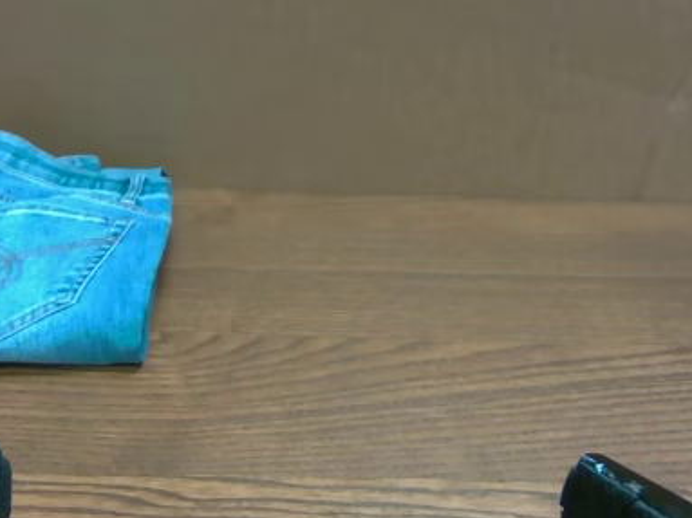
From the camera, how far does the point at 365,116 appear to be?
588 mm

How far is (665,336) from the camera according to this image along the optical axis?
43.7cm

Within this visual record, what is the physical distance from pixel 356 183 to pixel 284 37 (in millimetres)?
166

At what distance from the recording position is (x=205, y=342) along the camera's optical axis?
0.391 meters

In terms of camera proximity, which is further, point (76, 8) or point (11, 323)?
point (76, 8)

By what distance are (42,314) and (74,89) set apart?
0.293 meters

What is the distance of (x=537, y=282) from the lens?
49.2 cm

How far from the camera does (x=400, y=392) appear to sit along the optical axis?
36.2 centimetres

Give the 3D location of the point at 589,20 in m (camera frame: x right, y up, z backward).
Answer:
(0.221, 0.218, -0.559)

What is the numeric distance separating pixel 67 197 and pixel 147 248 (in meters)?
0.112

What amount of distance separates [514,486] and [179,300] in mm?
258

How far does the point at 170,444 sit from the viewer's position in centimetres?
30.9

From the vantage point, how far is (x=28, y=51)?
52.5 cm

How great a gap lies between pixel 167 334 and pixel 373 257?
193 mm

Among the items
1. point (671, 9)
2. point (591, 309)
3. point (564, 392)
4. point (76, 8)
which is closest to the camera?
point (564, 392)

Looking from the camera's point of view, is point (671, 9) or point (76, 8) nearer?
point (76, 8)

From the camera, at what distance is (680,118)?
618mm

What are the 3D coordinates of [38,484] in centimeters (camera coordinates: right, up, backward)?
(-15.5, -11.4, -27.9)

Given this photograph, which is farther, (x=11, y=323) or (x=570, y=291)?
(x=570, y=291)

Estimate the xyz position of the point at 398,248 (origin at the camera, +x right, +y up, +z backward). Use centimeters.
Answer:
(4.5, 0.9, -52.5)

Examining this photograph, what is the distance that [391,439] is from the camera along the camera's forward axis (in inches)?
12.92

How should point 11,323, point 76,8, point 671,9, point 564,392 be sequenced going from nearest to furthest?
point 11,323
point 564,392
point 76,8
point 671,9

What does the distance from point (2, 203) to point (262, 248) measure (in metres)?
0.214
